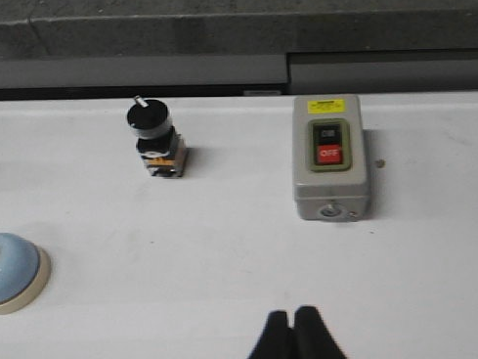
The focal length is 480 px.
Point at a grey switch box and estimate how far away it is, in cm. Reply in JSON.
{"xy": [332, 189], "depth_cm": 36.6}
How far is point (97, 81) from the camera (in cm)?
49.2
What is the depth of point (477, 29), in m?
0.411
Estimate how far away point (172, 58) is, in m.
0.463
